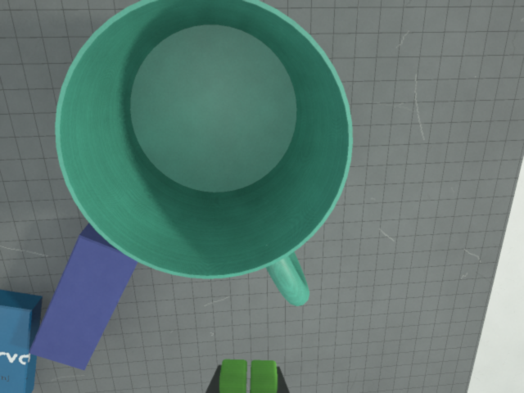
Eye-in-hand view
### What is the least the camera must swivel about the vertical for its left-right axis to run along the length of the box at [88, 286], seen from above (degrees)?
61°.

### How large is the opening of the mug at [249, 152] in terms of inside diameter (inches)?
3 inches.

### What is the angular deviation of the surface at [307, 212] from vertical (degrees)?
1°.

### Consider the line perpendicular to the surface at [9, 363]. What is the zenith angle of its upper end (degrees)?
0°.

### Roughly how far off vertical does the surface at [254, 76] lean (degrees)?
90°.

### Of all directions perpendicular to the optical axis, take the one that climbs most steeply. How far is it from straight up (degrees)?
69°.

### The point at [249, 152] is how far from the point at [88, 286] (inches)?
4 inches.

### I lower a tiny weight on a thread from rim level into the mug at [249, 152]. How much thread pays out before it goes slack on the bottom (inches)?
3 inches.

